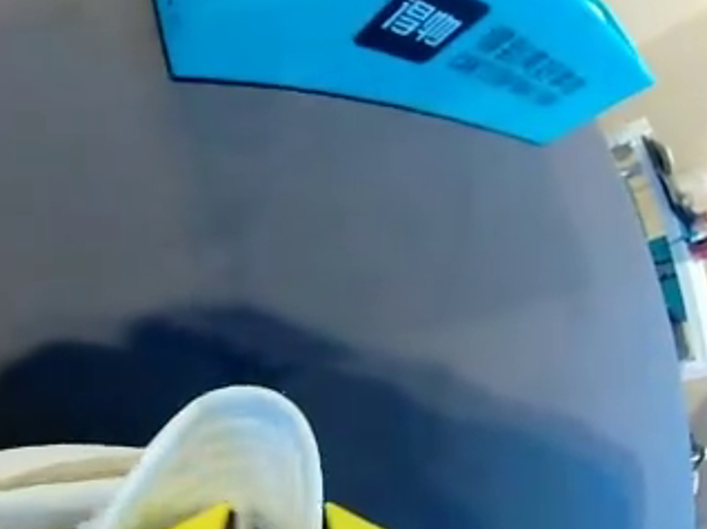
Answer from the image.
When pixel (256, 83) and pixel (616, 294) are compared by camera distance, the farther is pixel (616, 294).
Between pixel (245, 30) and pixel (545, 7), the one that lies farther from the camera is pixel (545, 7).
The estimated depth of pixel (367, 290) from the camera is 8.8 inches.
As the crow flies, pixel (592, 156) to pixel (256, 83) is 19.4 inches.
